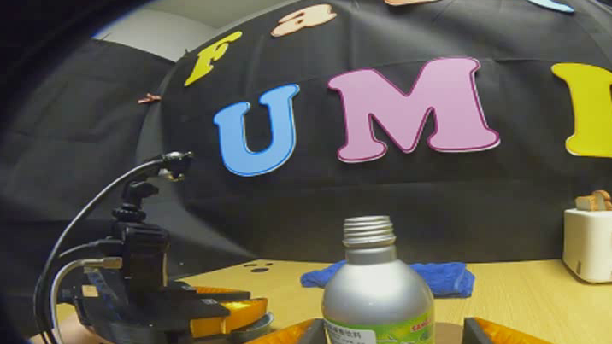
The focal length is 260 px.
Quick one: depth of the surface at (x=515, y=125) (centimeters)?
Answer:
approximately 40.6 cm
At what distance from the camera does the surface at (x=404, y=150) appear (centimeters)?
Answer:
approximately 53.2 cm
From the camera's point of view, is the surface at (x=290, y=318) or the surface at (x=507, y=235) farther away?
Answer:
the surface at (x=507, y=235)
